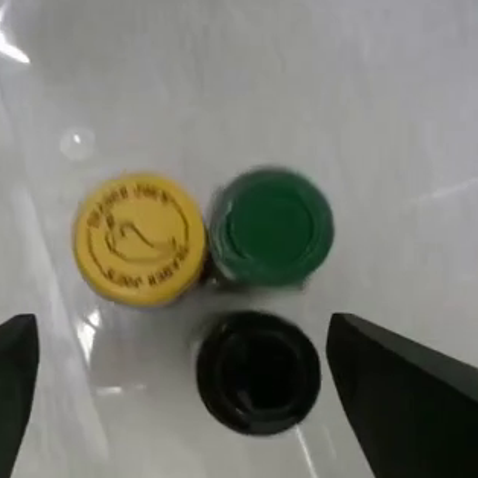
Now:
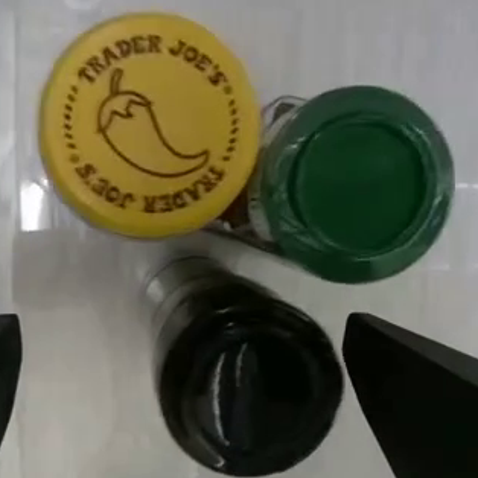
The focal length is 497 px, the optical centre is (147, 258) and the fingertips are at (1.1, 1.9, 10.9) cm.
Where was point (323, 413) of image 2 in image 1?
[310, 377]
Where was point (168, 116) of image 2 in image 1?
[144, 228]
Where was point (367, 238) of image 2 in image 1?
[287, 255]
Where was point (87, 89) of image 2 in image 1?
[95, 230]
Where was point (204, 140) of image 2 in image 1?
[170, 234]
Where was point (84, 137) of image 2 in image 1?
[103, 256]
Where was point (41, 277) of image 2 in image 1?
[110, 365]
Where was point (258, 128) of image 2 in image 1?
[198, 216]
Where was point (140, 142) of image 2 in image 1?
[134, 247]
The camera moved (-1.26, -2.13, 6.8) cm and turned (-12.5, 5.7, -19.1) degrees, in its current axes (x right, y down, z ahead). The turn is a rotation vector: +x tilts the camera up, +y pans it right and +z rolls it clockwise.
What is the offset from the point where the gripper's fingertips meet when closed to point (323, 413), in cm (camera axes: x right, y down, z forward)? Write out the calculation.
Match in image 1: (310, 377)
Lens distortion: small
Without the rotation = (310, 377) rotated by (12.5, -5.7, 19.1) degrees = (225, 302)
Shift in y = 302 - 413 = -111 px
Pixels from centre = 302 - 258 = 44 px
Depth = (focal length * move down - pixels from centre * move ahead) / shift = (497 * (-2.13) - 44 * 6.8) / (-111) = (-1058.61 - 299.2) / (-111) = -1357.81 / (-111) = 12.2 cm
Right of the camera = (x - centre x) * depth / focal length = (323 - 147) * 12.2 / 497 = 4.3 cm
Down from the camera = (y - centre y) * depth / focal length = (413 - 258) * 12.2 / 497 = 3.8 cm
Offset = (right, down, depth) - fingertips = (4.3, 3.8, 12.2) - (1.1, 1.9, 10.9) = (3.2, 1.9, 1.3) cm
Is that point where the fingertips would close? no
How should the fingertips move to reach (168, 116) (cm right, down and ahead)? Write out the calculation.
Match in image 1: (144, 228)
Lens distortion: small
Without the rotation = (144, 228) rotated by (12.5, -5.7, 19.1) degrees = (123, 110)
Shift in x = 123 - 168 = -45 px
Pixels from centre = 123 - 147 = -24 px
Depth = (focal length * move right - pixels from centre * move ahead) / shift = (497 * (-1.26) - (-24) * 6.8) / (-45) = (-626.22 - (-163.2)) / (-45) = -463.02 / (-45) = 10.3 cm
Right of the camera = (x - centre x) * depth / focal length = (168 - 147) * 10.3 / 497 = 0.4 cm
Down from the camera = (y - centre y) * depth / focal length = (116 - 258) * 10.3 / 497 = -2.9 cm
Offset = (right, down, depth) - fingertips = (0.4, -2.9, 10.3) - (1.1, 1.9, 10.9) = (-0.7, -4.8, -0.6) cm
Is that point where the fingertips would close? no
